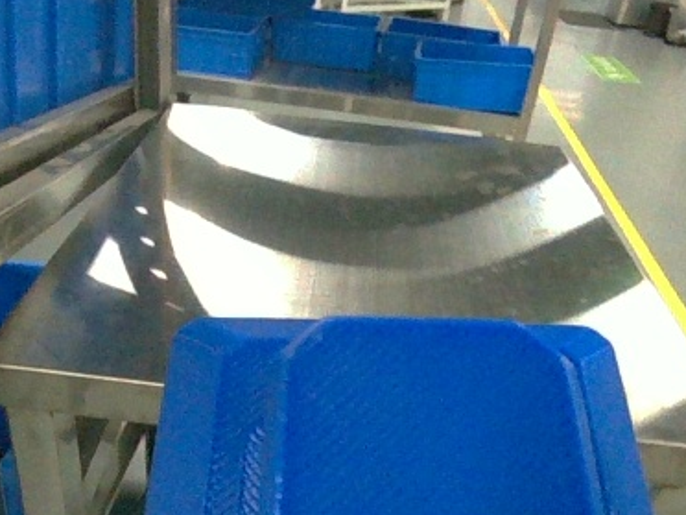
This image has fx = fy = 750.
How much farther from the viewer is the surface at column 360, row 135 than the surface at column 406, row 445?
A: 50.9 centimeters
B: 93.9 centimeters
B

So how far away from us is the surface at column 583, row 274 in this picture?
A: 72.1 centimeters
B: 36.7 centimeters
A

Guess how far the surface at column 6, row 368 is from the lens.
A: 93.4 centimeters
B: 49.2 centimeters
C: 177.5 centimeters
B

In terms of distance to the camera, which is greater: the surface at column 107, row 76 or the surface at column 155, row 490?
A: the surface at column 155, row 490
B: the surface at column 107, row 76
B

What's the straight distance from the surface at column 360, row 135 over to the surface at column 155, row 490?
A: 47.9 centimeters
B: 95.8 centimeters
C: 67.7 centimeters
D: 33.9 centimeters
B

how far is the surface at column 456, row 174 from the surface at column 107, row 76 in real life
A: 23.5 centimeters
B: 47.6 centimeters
B

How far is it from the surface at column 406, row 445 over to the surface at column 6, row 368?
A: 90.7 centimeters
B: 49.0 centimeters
B

